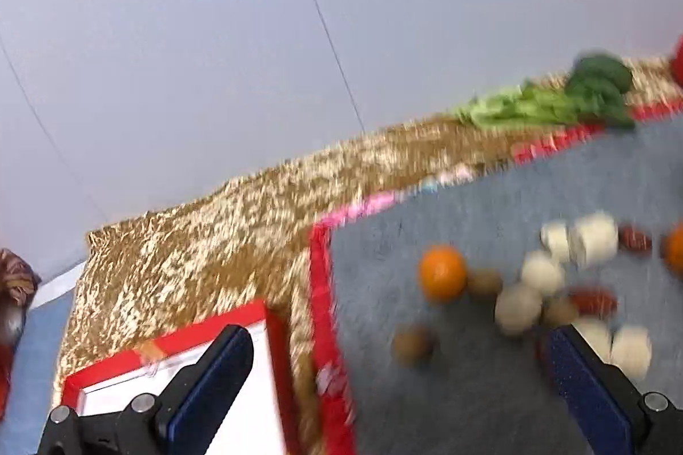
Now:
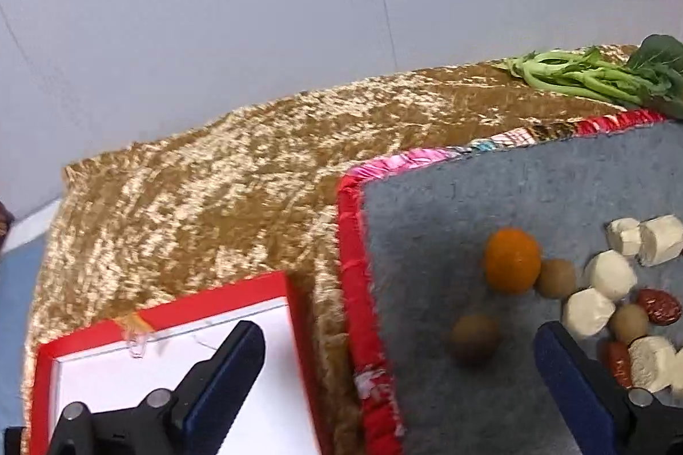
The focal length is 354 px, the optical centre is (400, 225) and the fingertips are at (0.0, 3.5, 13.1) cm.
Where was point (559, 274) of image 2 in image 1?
[491, 283]
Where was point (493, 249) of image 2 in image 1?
[426, 268]
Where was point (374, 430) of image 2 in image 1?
[330, 420]
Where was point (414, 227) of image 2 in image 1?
[368, 258]
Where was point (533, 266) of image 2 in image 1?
[458, 276]
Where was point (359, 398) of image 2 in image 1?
[318, 395]
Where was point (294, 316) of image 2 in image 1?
[272, 334]
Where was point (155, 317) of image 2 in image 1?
[166, 344]
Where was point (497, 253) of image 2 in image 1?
[429, 271]
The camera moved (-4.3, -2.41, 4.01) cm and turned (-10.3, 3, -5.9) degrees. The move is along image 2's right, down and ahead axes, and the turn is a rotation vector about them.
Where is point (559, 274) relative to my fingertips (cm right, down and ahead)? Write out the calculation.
In image 1: (491, 283)
Lens distortion: too large to triangulate
Depth ≈ 15.9 cm
Right of the camera ≈ 7.8 cm
Down from the camera ≈ 2.4 cm
From the fingertips = (right, down, depth) − fingertips = (7.8, 2.4, 15.9) − (0.0, 3.5, 13.1) = (7.8, -1.1, 2.8) cm
If I closed now, would that point be between the fingertips? no
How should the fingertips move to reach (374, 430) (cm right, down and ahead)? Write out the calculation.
In image 1: (330, 420)
Lens distortion: noticeable, but triangulation still works here
Corrected for the turn = (330, 420) rotated by (10.3, -3, 5.9) degrees = (301, 337)
Shift in y = 337 − 430 = -93 px
Pixels from centre = 337 − 225 = 112 px
Depth = (focal length × move down − pixels from centre × move ahead) ÷ shift = (354 × (-2.41) − 112 × 4.01) ÷ (-93) = (-853.14 − 449.12) ÷ (-93) = -1302.26 ÷ (-93) = 14.0 cm
Right of the camera ≈ -1.1 cm
Down from the camera ≈ 9.3 cm
From the fingertips = (right, down, depth) − fingertips = (-1.1, 9.3, 14.0) − (0.0, 3.5, 13.1) = (-1.1, 5.8, 0.9) cm
If I closed now, would that point be between the fingertips? no
